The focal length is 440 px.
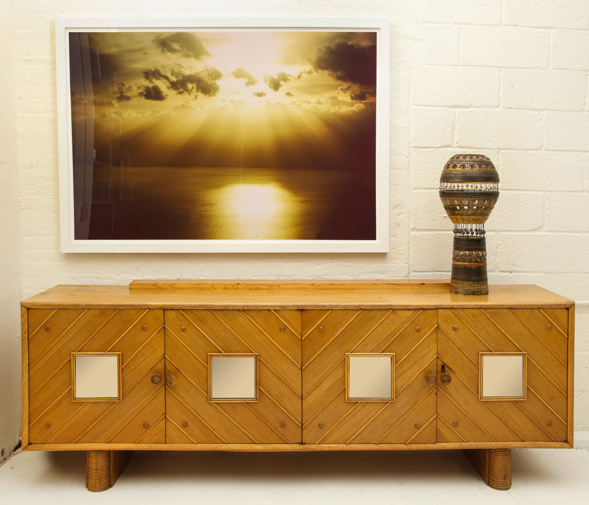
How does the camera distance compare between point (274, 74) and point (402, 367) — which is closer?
point (402, 367)

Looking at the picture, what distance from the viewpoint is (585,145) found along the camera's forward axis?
1.98 meters

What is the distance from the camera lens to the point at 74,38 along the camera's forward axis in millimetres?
1896

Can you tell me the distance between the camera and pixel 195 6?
192cm

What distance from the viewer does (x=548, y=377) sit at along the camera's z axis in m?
1.62

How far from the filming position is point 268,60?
1.92 m

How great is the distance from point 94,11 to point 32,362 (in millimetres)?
1484

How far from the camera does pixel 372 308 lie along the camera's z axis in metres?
1.61

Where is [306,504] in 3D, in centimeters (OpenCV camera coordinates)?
(4, 91, 160)

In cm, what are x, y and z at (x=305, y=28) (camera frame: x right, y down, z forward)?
(5, -97, 192)

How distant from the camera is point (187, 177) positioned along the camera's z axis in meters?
1.95

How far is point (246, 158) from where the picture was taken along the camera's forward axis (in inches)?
76.9

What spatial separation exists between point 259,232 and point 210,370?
652 millimetres

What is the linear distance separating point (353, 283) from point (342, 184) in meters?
0.44

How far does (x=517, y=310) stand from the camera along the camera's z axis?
1610 mm

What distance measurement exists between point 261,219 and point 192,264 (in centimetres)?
38

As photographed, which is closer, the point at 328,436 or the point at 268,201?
the point at 328,436

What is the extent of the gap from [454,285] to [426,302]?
23cm

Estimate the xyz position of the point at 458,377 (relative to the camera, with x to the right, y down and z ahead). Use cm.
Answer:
(61, 46, 162)

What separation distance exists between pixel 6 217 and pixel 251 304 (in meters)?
1.16
